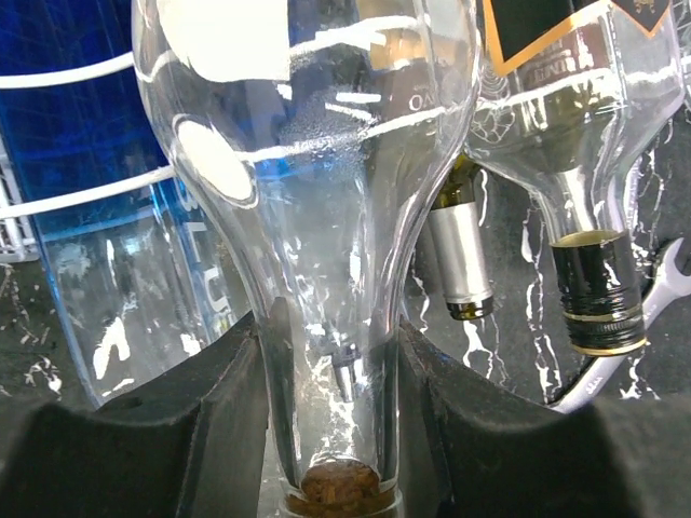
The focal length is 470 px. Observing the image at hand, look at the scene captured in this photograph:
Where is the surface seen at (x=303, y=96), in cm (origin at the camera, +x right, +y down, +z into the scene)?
(-0.8, -3.3, 9.4)

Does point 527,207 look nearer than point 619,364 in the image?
Yes

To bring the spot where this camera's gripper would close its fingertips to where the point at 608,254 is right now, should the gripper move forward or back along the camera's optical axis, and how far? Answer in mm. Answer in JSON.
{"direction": "forward", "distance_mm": 26}

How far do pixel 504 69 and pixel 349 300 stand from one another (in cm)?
10.7

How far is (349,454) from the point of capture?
0.108 metres

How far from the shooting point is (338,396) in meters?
0.108

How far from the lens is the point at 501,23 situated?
15.9 centimetres

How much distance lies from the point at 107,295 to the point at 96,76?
0.120 m

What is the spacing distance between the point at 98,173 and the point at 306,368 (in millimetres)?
202

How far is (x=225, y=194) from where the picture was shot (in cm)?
10.2

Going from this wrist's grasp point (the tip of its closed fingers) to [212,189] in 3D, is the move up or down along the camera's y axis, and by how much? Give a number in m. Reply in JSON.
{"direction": "up", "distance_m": 0.034}

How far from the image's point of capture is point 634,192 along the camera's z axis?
0.383m

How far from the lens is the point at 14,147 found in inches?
8.92

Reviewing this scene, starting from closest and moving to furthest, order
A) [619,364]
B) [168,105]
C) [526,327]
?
[168,105]
[526,327]
[619,364]

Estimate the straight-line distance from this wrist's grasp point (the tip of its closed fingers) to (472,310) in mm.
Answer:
148

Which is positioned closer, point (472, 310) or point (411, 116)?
point (411, 116)

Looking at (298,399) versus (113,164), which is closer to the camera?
(298,399)

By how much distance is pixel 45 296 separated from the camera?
0.245m

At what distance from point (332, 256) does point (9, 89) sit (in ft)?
0.744

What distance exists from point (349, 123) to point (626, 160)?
12.2 centimetres

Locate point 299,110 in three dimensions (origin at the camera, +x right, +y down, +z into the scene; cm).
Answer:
(-0.9, -3.0, 9.4)

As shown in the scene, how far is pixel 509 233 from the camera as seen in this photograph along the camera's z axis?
343 mm

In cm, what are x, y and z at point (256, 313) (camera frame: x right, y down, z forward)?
(-2.2, 1.3, 11.4)

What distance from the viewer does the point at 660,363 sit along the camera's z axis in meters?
0.394

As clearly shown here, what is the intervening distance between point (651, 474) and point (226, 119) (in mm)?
91

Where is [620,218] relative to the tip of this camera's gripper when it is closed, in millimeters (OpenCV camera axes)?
(109, -34, 28)

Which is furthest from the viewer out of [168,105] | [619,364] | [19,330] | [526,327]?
[619,364]
